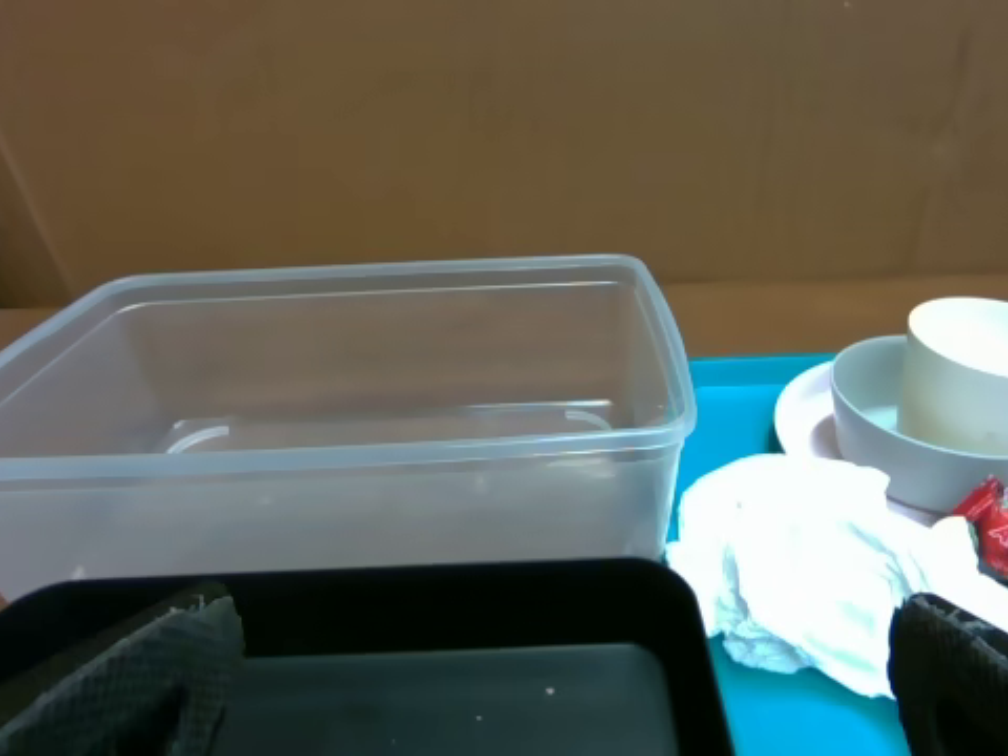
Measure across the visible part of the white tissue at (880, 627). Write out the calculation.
Actual span ≈ 6.6 cm
Endpoints: (864, 693), (908, 522)
Span in pixels = √((908 − 864)² + (693 − 522)²) = 177 px
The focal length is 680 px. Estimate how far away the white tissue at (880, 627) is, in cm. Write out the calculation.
Distance from the camera = focal length × actual span / span in pixels = 680 × 6.6 / 177 = 25.4 cm
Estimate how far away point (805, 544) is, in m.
0.279
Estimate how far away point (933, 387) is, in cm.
30.7
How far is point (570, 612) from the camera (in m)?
0.279
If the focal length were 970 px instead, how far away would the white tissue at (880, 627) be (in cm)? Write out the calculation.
Distance from the camera = focal length × actual span / span in pixels = 970 × 6.6 / 177 = 36.2 cm
